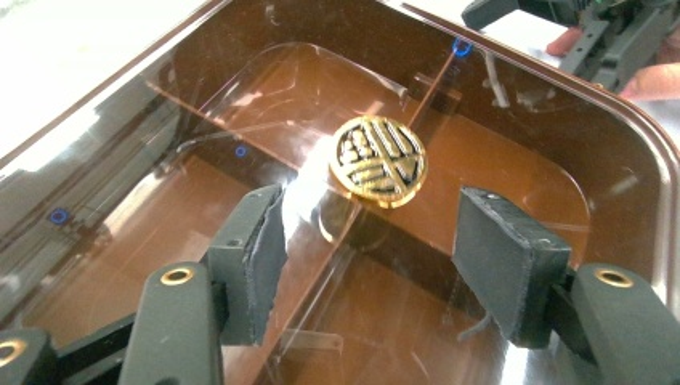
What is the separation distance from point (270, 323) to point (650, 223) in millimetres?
189

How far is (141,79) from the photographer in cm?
17.4

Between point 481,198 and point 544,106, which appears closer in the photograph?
point 481,198

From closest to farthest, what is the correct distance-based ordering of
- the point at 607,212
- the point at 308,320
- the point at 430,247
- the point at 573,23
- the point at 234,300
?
the point at 234,300 < the point at 430,247 < the point at 308,320 < the point at 607,212 < the point at 573,23

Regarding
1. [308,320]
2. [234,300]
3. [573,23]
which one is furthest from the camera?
[573,23]

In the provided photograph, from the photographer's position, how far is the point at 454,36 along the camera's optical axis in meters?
0.205

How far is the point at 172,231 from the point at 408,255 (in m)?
0.126

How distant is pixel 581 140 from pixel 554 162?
23 millimetres

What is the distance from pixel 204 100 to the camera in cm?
21.9

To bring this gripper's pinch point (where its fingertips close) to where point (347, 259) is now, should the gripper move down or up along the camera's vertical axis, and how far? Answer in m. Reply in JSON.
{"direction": "down", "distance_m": 0.028}

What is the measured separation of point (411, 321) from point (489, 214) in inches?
4.38

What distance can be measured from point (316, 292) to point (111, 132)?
0.132 metres

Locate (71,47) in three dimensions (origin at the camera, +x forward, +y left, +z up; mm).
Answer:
(240, 187, 101)

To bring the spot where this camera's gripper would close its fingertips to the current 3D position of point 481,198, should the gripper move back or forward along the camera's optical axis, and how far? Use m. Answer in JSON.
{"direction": "back", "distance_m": 0.022}

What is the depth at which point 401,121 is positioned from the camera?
0.769 ft

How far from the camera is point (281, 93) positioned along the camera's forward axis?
23.5 centimetres

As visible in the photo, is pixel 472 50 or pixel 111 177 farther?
pixel 472 50

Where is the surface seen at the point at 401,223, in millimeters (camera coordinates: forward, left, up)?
(199, -35, -18)

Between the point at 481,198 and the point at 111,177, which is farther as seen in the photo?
the point at 111,177

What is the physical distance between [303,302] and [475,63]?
6.69 inches

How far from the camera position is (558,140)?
0.216m

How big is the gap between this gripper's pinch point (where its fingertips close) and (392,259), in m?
0.081

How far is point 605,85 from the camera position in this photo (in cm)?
20.2

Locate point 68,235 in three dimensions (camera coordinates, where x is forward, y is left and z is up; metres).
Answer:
(0.173, 0.137, -0.021)

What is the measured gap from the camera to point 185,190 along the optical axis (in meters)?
0.197

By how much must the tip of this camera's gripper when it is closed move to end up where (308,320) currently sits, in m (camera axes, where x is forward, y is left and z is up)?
(0.059, 0.025, -0.056)

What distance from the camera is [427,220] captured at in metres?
0.202
